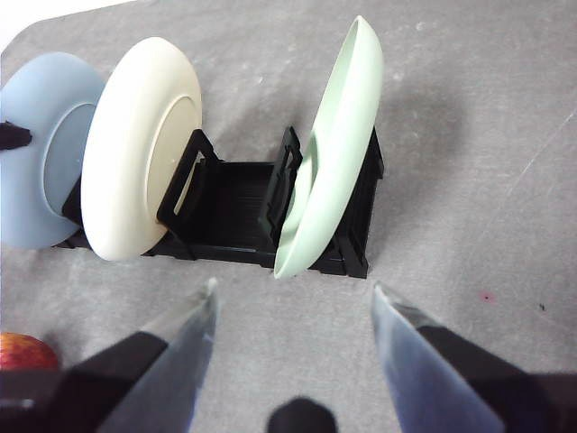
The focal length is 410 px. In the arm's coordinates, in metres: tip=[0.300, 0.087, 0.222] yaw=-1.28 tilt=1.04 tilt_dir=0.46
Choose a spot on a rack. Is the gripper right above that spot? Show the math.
Rack: pixel (224, 211)
Where the gripper would land: (372, 418)
Gap right in the picture ≈ -0.133 m
Gap up in the picture ≈ 0.204 m
Picture right, in the arm's axes = (cos(yaw), sin(yaw)) = (cos(-1.28), sin(-1.28)) = (0.287, -0.958)
Picture up, in the arm's axes = (-sin(yaw), cos(yaw)) = (0.958, 0.287)
Move = gap right · picture right + gap up · picture up = -0.133 · (0.287, -0.958) + 0.204 · (0.958, 0.287) = (0.157, 0.186) m
Goal = tip + move = (0.300, 0.087) + (0.157, 0.186) = (0.457, 0.273) m
Length of the move = √(0.157² + 0.186²) = 0.243 m
Lined up (within 0.02 m)? 0.243 ≥ 0.02, so no
